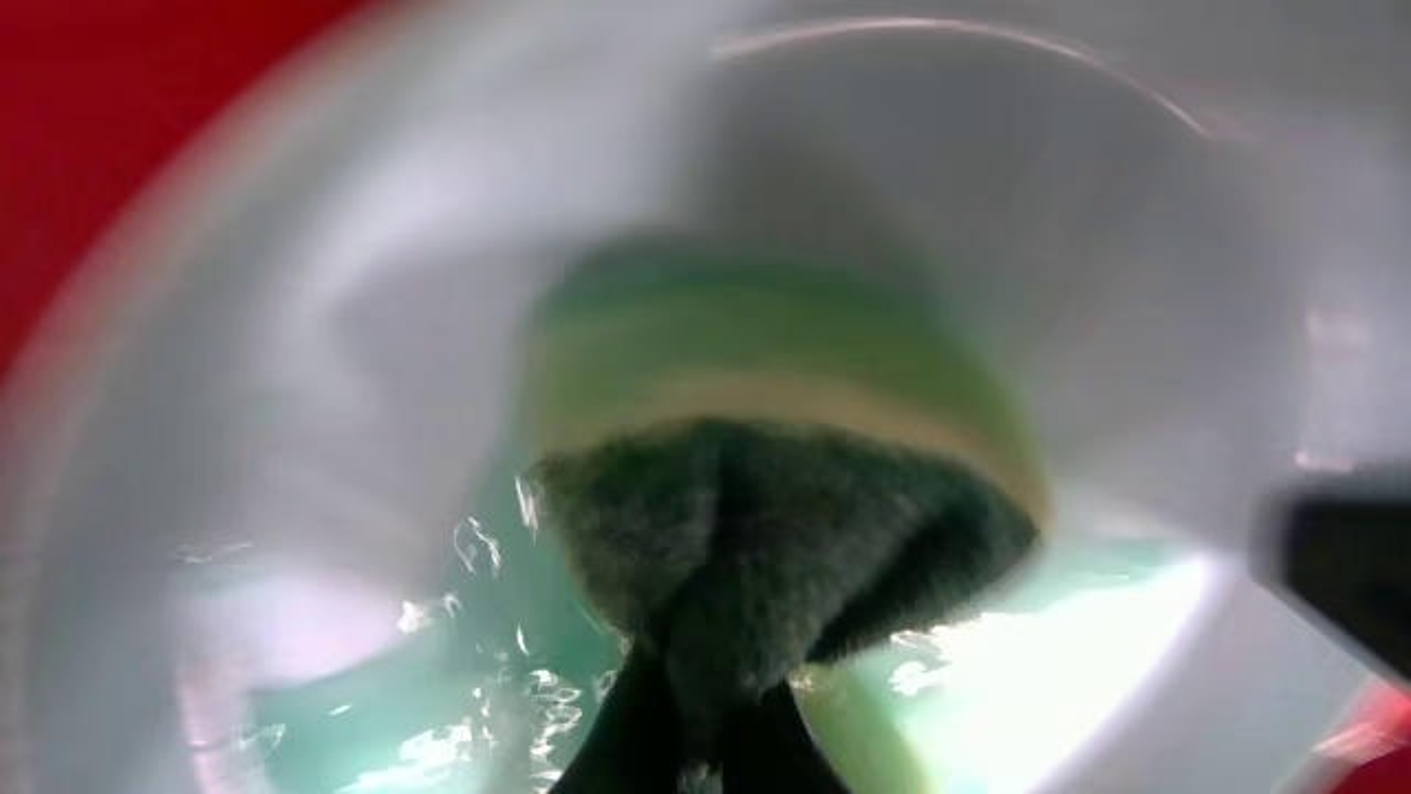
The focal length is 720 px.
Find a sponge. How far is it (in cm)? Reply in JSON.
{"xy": [733, 451], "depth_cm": 9.5}
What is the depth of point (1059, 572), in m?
0.120
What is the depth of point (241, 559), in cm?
9.1
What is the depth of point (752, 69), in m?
0.079
